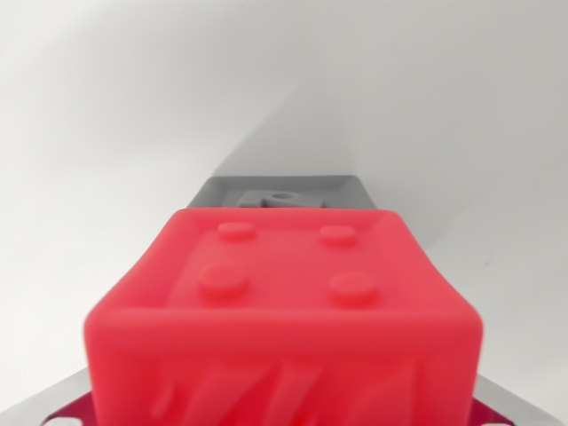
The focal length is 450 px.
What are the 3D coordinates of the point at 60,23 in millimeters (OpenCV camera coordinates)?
(-76, -63, 148)

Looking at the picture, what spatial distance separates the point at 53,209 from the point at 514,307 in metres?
0.179

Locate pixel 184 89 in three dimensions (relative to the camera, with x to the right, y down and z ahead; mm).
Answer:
(-37, -43, 154)

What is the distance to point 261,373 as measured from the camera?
0.066 m

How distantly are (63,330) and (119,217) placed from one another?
5.5 cm

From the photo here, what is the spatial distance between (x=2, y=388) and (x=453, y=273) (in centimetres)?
19.2

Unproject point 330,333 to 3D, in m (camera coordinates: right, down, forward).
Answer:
(0.006, 0.017, 0.065)

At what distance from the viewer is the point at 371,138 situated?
0.158m

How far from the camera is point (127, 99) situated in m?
0.155

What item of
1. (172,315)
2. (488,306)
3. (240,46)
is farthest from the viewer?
(488,306)

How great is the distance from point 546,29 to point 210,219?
0.128m

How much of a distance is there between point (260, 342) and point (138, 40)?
12.3 centimetres

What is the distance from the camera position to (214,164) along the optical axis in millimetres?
162

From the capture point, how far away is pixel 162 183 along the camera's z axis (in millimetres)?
164

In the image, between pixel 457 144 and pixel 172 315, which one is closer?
pixel 172 315

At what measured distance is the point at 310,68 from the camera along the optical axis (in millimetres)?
152

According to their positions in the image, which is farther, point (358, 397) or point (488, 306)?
point (488, 306)

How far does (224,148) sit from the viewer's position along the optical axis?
0.160 metres

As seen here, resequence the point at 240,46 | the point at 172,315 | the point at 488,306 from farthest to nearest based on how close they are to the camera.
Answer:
the point at 488,306 > the point at 240,46 > the point at 172,315

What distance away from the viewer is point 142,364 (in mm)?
66

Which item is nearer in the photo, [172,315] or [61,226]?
[172,315]

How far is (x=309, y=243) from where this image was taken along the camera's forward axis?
92 millimetres
